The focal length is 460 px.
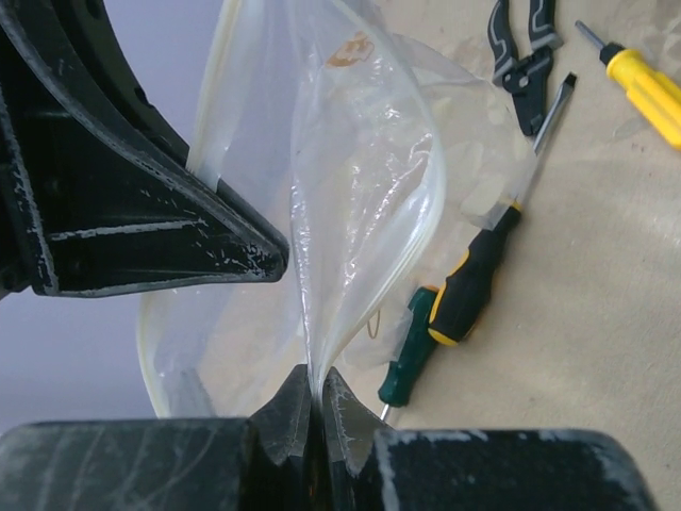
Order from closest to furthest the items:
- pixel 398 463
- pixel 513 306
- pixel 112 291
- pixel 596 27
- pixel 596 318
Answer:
pixel 398 463, pixel 112 291, pixel 596 318, pixel 513 306, pixel 596 27

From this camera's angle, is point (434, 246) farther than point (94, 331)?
No

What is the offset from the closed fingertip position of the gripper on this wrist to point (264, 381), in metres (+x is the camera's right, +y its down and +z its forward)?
(-0.079, 0.105, 0.373)

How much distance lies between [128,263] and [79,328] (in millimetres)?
592

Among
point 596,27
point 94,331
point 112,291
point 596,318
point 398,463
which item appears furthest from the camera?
point 94,331

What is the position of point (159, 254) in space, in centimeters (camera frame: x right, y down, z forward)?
(-6.6, 0.0, 16.6)

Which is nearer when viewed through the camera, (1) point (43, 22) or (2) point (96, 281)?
(1) point (43, 22)

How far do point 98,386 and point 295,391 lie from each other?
0.699m

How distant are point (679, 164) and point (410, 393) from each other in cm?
20.8

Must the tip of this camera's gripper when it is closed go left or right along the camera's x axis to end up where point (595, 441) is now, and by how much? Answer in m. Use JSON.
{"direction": "right", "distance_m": 0.026}

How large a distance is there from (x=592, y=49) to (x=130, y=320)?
66.6cm

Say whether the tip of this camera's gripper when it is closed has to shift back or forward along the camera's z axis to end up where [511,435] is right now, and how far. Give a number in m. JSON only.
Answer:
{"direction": "back", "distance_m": 0.111}

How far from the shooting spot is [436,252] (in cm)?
36.5

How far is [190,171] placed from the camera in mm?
160

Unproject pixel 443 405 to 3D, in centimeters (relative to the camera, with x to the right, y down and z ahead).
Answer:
(6.7, 9.7, 30.2)

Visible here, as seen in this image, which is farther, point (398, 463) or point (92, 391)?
point (92, 391)

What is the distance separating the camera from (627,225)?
0.821 feet

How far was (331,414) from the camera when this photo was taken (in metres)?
0.095

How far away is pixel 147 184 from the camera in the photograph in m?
0.154

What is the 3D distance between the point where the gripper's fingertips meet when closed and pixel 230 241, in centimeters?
5.6

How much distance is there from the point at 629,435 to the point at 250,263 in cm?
18.6

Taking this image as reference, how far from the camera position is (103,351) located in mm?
683

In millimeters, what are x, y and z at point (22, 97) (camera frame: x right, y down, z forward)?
(-96, -48, 135)

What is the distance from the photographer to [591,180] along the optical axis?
0.279 m

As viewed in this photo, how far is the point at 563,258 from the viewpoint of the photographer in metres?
0.273

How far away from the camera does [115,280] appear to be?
0.163m

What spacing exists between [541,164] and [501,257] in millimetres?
68
